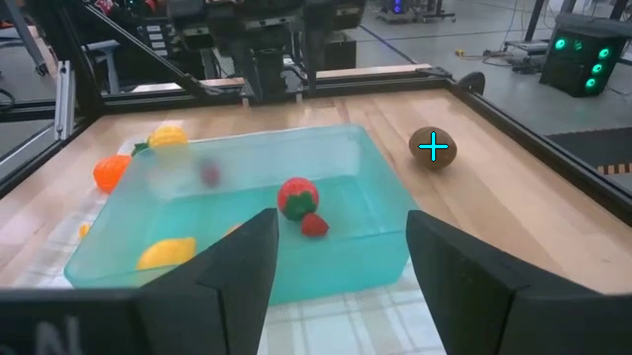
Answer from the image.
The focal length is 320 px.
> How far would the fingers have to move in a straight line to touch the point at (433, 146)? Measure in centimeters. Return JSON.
{"result_cm": 32.6}
